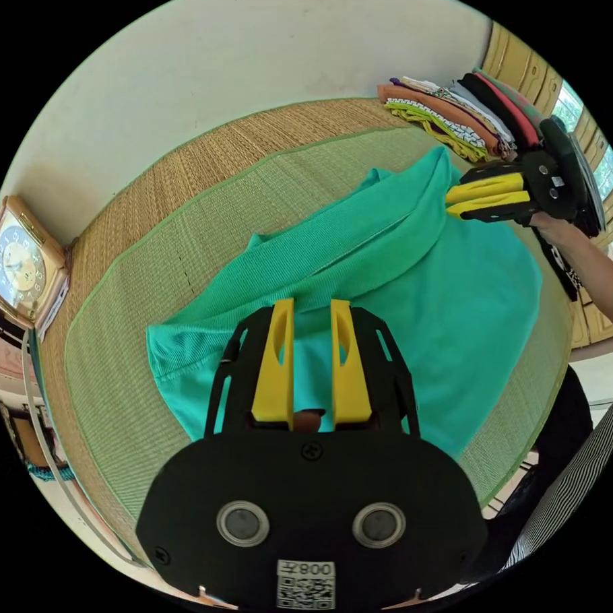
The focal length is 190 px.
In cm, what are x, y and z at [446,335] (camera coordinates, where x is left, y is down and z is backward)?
(-21.5, 4.5, -24.3)

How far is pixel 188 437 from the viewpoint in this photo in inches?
8.60

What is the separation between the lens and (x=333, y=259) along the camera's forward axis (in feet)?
0.850

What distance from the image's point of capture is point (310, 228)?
274mm

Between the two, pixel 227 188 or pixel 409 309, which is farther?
pixel 227 188

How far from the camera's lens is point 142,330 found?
254mm

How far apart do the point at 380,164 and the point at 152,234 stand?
1.716ft

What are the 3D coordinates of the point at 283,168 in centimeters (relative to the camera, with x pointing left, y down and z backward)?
(4.8, -28.6, -33.1)

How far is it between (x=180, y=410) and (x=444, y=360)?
38.7cm

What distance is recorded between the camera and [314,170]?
1.082 ft

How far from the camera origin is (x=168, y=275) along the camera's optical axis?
10.95 inches

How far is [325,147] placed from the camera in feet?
1.168

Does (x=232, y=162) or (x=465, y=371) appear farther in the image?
(x=232, y=162)

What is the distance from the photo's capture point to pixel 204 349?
220 millimetres

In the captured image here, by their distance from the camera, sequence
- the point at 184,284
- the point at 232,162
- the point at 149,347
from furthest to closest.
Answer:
the point at 232,162 → the point at 184,284 → the point at 149,347

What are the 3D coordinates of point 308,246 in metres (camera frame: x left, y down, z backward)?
(-0.003, -0.087, -0.265)

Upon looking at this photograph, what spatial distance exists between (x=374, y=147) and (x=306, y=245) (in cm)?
37.0

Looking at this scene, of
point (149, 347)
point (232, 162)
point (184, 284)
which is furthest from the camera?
point (232, 162)

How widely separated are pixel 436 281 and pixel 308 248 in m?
0.209

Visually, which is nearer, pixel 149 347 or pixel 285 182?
pixel 149 347

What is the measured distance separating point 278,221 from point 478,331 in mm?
391

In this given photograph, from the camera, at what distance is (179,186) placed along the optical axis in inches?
13.15

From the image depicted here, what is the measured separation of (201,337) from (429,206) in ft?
1.411
